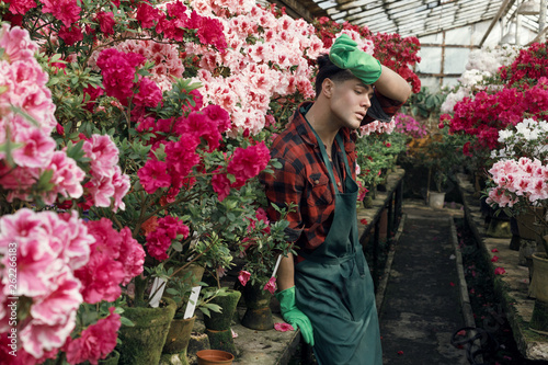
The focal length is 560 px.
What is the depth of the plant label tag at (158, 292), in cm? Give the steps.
Edge pixels: (161, 278), (152, 307)
Actual span across the view ≈ 7.8 cm
Apparent span = √((161 - 152)² + (307 - 278)²) = 30 px
Depth = focal length · actual span / apparent span = 560 · 7.8 / 30 = 145.6 cm
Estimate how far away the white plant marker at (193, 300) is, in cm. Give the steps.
Edge pixels: (196, 286), (187, 318)
Actual span across the view ≈ 9.3 cm
Apparent span = √((196 - 187)² + (318 - 286)²) = 33 px
Depth = focal length · actual span / apparent span = 560 · 9.3 / 33 = 157.8 cm
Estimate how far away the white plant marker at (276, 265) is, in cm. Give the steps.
Edge pixels: (280, 254), (272, 277)
Actual span across the view ≈ 8.8 cm
Apparent span = √((280 - 272)² + (277 - 254)²) = 24 px
Depth = focal length · actual span / apparent span = 560 · 8.8 / 24 = 205.3 cm
